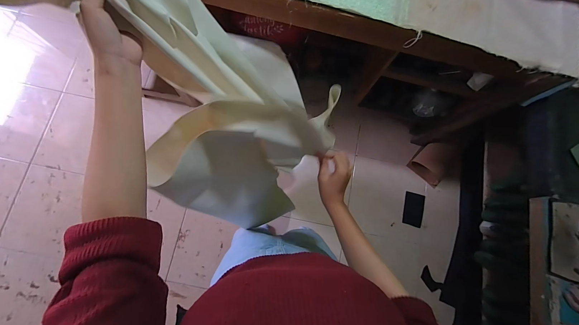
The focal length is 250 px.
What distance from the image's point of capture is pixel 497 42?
0.70m

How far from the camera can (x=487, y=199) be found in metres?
1.08

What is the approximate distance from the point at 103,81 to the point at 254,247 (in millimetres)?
407

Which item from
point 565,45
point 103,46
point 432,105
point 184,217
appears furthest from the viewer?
point 184,217

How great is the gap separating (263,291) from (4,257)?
157.6 centimetres

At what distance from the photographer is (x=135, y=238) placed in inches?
10.91

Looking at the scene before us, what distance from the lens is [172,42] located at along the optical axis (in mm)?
368

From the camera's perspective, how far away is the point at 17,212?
3.979 feet

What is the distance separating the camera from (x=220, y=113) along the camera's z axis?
43.4cm

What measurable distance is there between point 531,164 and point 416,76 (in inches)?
18.61

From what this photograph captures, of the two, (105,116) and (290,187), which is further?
(290,187)

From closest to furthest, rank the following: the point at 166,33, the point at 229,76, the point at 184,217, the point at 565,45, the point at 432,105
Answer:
the point at 166,33 → the point at 229,76 → the point at 565,45 → the point at 432,105 → the point at 184,217

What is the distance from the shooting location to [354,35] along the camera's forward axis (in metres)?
0.73

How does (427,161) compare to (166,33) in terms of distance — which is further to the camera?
(427,161)

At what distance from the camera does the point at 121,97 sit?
32.7cm

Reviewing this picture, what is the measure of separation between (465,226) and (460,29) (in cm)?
90.2

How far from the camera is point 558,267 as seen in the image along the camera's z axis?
26.47 inches

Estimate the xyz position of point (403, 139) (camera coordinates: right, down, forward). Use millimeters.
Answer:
(632, -129, 1391)

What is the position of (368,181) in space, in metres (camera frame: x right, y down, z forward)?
(0.416, 0.099, 1.320)

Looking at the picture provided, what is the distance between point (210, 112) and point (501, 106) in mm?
1033

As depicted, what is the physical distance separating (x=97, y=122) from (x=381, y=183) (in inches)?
48.34

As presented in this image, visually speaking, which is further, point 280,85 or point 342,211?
point 280,85

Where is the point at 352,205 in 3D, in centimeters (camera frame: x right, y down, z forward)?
(33.4, 22.8, 133.2)
